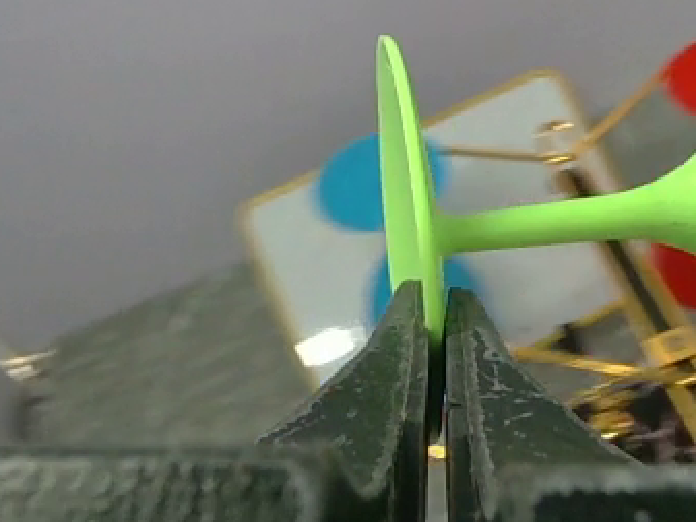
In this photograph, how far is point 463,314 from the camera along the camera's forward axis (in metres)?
0.13

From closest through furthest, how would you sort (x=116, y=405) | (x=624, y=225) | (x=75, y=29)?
(x=624, y=225), (x=75, y=29), (x=116, y=405)

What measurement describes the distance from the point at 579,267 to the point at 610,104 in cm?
24.8

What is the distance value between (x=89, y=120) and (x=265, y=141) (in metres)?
0.15

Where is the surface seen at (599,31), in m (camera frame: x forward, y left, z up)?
(0.744, -0.242, 0.221)

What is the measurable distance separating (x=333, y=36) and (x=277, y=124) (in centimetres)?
9.9

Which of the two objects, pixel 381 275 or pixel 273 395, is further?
pixel 273 395

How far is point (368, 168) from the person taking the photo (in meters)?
0.45

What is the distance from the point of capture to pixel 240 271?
827 mm

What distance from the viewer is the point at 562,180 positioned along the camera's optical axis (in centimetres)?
42.4

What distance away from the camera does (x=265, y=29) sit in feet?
2.16

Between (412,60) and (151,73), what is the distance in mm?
222

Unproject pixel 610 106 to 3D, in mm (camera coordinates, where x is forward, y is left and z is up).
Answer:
(818, -276, 163)

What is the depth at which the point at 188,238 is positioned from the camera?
0.80m

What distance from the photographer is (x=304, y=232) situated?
2.184 feet

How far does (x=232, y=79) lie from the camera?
0.69 metres

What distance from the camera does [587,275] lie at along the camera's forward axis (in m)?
0.65

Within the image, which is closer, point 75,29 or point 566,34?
point 75,29

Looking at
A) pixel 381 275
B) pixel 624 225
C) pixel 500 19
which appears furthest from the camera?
pixel 500 19

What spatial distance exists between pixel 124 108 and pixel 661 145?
50.2 centimetres

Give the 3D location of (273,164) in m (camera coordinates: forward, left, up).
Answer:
(0.761, 0.067, 0.091)

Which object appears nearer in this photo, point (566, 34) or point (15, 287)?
point (566, 34)

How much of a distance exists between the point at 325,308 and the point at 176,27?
249mm
